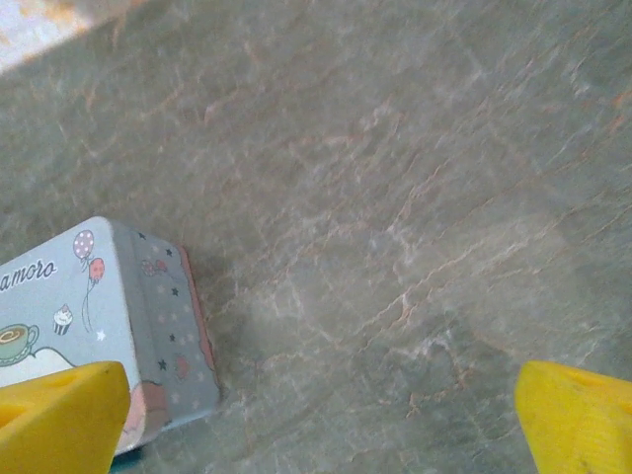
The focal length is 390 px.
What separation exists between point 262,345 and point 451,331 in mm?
121

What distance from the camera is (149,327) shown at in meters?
0.218

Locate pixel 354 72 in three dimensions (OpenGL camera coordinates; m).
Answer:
(0.025, 0.119, -0.285)

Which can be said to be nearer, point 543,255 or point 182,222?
point 543,255

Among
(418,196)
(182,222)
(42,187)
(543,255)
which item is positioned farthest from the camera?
(42,187)

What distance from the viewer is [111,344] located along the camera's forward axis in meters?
0.203

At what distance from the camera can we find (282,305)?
259 millimetres

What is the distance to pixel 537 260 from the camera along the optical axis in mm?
219

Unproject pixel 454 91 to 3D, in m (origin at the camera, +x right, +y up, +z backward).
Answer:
(0.091, 0.096, -0.258)

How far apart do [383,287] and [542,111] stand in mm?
148

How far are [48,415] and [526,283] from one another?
0.735ft

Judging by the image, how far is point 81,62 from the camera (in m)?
0.381

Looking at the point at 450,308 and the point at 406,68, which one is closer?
the point at 450,308

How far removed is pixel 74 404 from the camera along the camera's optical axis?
75 mm

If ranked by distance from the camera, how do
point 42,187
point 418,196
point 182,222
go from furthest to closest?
point 42,187 → point 182,222 → point 418,196

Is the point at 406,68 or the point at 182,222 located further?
the point at 182,222

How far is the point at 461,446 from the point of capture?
0.209 metres

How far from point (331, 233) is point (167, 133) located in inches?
6.81

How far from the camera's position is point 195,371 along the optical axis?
24.1cm

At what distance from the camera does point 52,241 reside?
233mm

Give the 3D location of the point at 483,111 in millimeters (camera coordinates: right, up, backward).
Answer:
(106, 80, -249)

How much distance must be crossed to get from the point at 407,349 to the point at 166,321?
14.7cm

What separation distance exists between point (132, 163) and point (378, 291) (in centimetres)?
23.6
